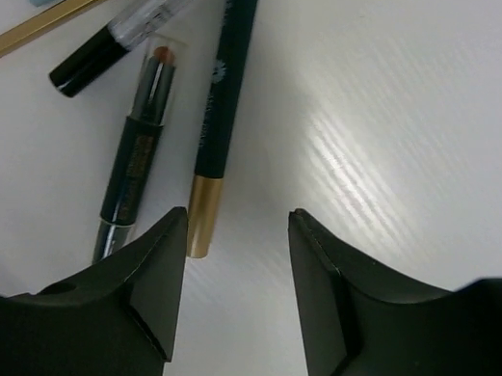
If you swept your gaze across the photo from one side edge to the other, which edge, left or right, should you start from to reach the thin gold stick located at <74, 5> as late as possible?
right
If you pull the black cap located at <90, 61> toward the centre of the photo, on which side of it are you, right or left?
right
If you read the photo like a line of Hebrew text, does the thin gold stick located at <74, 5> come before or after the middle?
after
